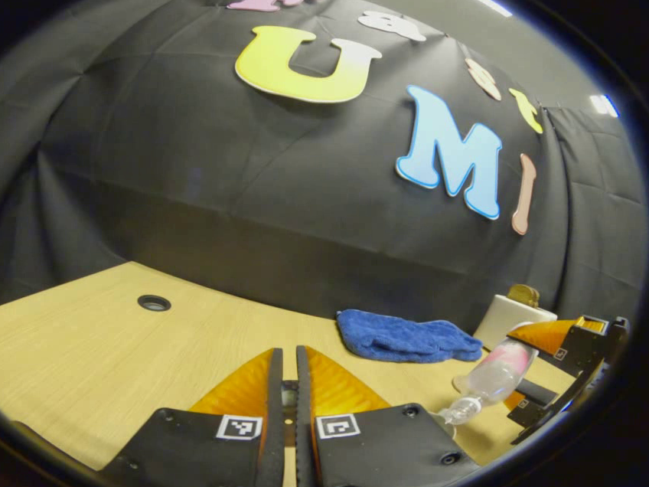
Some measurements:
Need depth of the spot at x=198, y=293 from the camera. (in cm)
42.0
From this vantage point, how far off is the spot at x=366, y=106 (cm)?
47.0
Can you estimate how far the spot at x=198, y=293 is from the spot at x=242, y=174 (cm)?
27.9
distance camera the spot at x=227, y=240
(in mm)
456
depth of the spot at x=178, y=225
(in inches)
17.0
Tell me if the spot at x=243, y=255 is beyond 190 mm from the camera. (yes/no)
yes
